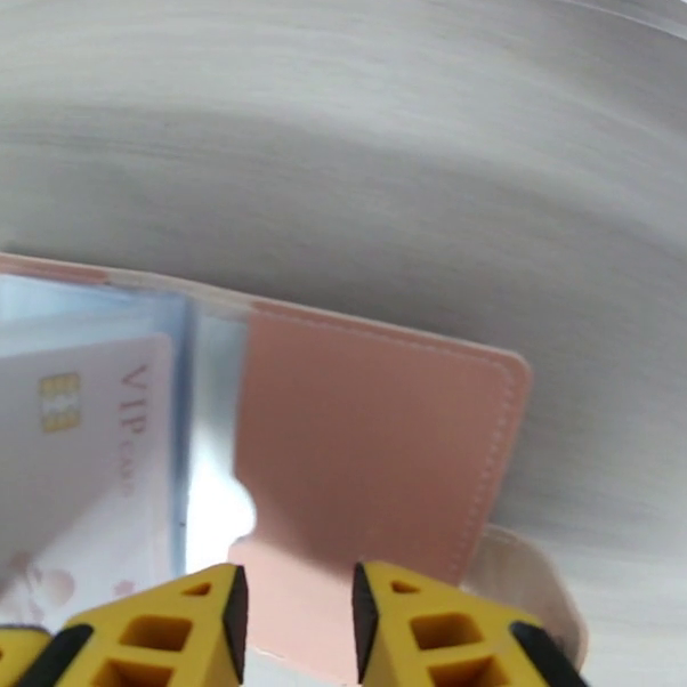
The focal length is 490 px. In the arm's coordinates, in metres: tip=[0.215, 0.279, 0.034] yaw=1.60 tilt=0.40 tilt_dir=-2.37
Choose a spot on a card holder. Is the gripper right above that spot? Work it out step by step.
Card holder: pixel (372, 451)
Where the gripper would land: (334, 551)
Gap right in the picture: about 0.008 m
Gap up in the picture: about 0.027 m
Picture right, in the arm's axes = (cos(yaw), sin(yaw)) = (cos(1.60), sin(1.60)) = (-0.029, 1.000)
Picture up, in the arm's axes = (-sin(yaw), cos(yaw)) = (-1.000, -0.029)
Move = gap right * picture right + gap up * picture up = 0.008 * (-0.029, 1.000) + 0.027 * (-1.000, -0.029) = (-0.027, 0.007) m
Goal = tip + move = (0.215, 0.279) + (-0.027, 0.007) = (0.188, 0.286) m
Length of the move = sqrt((-0.027)^2 + 0.007^2) = 0.028 m
Lined up (within 0.02 m)? 0.028 >= 0.02, so no
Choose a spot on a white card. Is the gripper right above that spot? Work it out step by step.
White card: pixel (48, 451)
Where the gripper would land: (334, 551)
Gap right in the picture: about -0.049 m
Gap up in the picture: about 0.030 m
Picture right, in the arm's axes = (cos(yaw), sin(yaw)) = (cos(1.60), sin(1.60)) = (-0.029, 1.000)
Picture up, in the arm's axes = (-sin(yaw), cos(yaw)) = (-1.000, -0.029)
Move = gap right * picture right + gap up * picture up = -0.049 * (-0.029, 1.000) + 0.030 * (-1.000, -0.029) = (-0.029, -0.050) m
Goal = tip + move = (0.215, 0.279) + (-0.029, -0.050) = (0.186, 0.229) m
Length of the move = sqrt((-0.029)^2 + (-0.050)^2) = 0.058 m
Lined up (within 0.02 m)? 0.058 >= 0.02, so no
